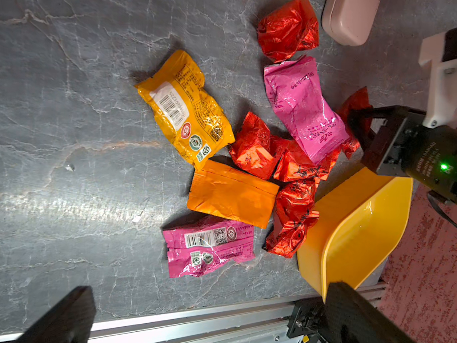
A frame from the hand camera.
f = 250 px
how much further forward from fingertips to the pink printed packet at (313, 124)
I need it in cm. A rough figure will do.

Approx. 20 cm.

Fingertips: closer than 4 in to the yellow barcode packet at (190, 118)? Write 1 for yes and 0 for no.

0

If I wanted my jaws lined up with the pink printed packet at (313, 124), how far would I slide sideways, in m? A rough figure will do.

0.12 m right.

